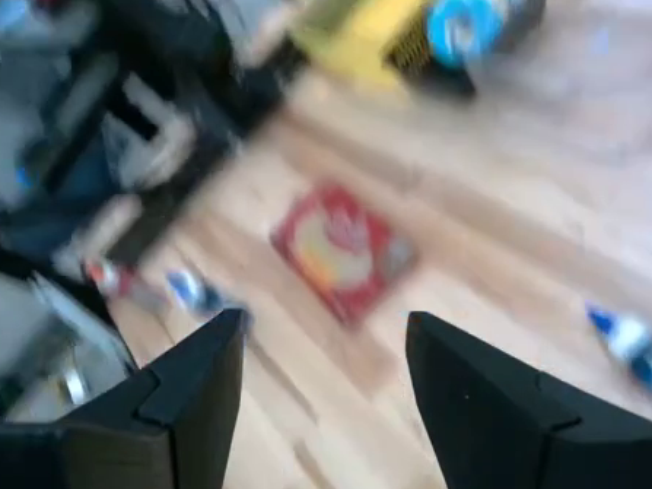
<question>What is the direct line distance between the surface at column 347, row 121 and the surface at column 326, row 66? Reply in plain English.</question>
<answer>It's about 12.5 cm.</answer>
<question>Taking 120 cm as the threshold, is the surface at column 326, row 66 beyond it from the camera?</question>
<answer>no</answer>
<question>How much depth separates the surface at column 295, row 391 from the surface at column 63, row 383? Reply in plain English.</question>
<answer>About 21.2 cm further away.</answer>
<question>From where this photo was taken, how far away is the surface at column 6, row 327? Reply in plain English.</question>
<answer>The surface at column 6, row 327 sits about 243.6 cm away.</answer>
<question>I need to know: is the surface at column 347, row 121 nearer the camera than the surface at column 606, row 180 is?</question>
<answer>no</answer>
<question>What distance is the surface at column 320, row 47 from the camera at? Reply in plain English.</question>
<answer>Roughly 63.6 cm from the viewpoint.</answer>
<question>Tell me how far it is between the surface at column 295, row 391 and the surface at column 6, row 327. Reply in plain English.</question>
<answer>Around 262.6 cm, point to point.</answer>
